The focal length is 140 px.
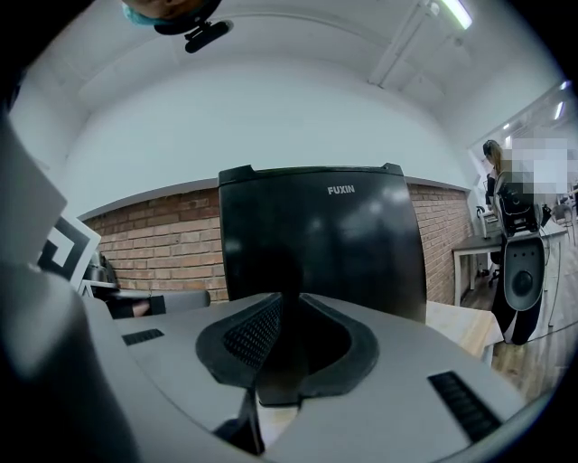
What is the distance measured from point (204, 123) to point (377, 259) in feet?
3.277

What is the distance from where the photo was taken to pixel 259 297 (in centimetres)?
9.7

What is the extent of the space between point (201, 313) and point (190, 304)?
2.49 inches

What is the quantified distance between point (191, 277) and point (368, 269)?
75.0 centimetres

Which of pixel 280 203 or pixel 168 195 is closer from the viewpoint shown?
pixel 280 203

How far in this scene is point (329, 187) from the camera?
227 mm

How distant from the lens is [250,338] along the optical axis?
70mm

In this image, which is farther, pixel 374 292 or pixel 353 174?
pixel 353 174

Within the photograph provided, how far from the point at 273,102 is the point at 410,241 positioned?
1.025 m

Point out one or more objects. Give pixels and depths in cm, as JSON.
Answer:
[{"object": "door", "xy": [317, 244], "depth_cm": 20.8}]

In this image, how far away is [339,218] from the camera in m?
0.220

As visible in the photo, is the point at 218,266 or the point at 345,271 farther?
the point at 218,266

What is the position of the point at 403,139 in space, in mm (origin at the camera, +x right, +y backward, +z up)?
(1005, -875, 785)

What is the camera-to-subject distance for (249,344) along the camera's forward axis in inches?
2.70

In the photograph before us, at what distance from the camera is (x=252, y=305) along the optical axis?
86mm

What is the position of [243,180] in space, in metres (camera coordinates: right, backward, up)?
(-0.077, -0.214, 0.080)

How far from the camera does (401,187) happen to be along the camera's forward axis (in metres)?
0.257

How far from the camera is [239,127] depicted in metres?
0.625
